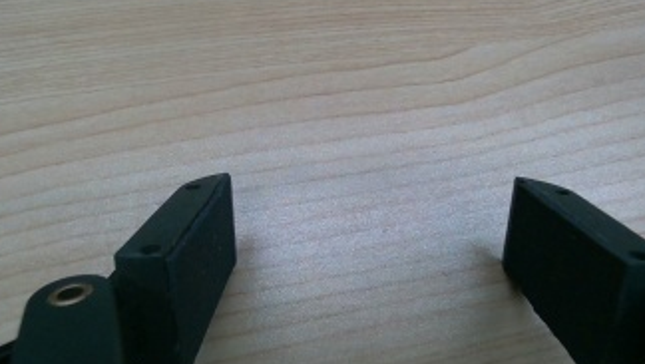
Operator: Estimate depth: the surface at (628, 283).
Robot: 61 mm
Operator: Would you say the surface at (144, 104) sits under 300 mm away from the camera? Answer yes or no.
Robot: yes
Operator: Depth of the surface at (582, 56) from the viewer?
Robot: 143 mm
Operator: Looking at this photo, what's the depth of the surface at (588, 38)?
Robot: 147 mm
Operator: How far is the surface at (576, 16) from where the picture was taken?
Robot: 152 mm
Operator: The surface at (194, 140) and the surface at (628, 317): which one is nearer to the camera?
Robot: the surface at (628, 317)
